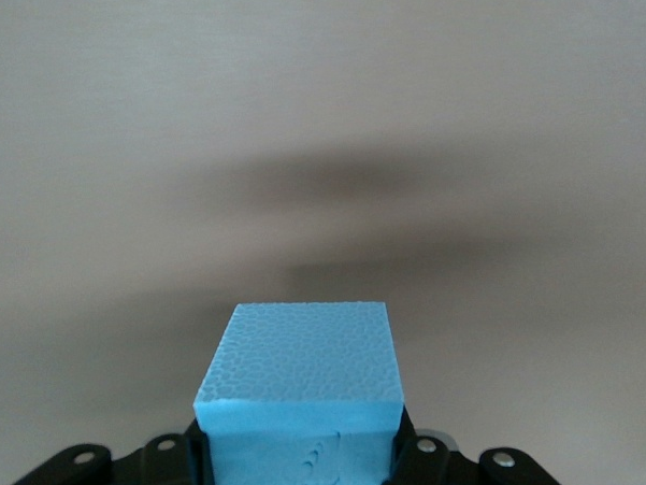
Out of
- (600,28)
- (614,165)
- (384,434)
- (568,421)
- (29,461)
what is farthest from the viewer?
(568,421)

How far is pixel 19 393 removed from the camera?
9.98 inches

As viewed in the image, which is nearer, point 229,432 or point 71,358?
point 229,432

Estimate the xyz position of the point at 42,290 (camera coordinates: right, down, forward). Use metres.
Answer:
(-0.155, 0.027, 0.233)

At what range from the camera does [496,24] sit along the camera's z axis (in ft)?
0.680

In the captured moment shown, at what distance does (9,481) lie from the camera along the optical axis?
27.5 centimetres

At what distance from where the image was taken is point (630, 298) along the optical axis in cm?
26.9

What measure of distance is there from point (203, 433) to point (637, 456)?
0.365 meters

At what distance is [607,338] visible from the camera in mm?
278

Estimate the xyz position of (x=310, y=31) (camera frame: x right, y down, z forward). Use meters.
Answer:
(-0.006, -0.102, 0.201)

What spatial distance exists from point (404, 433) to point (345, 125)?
0.153 metres

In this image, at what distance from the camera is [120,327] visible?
24.5cm

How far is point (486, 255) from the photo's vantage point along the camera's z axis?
0.250m

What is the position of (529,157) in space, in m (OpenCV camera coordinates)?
(0.117, -0.048, 0.232)

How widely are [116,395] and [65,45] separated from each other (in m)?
0.197

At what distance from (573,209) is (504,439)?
6.92 inches

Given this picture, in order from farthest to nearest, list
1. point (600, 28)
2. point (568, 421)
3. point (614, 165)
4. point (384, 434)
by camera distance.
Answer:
point (568, 421) → point (614, 165) → point (600, 28) → point (384, 434)

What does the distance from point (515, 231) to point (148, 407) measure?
253mm

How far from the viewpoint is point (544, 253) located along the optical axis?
9.95 inches

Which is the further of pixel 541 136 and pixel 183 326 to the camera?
pixel 183 326

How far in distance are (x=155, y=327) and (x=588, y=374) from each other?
293 millimetres

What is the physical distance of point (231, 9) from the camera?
195mm
